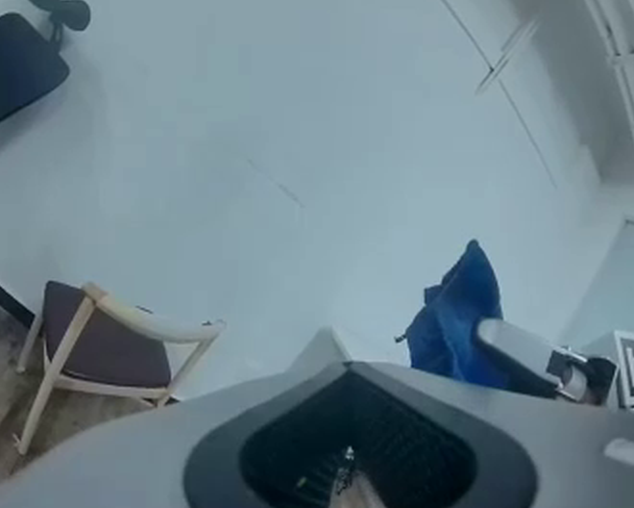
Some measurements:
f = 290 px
Point to a wall, then give the depth in inches. Answer: (291, 24), 33 inches
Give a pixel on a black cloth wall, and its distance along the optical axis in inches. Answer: I don't see any black cloth wall in this image.
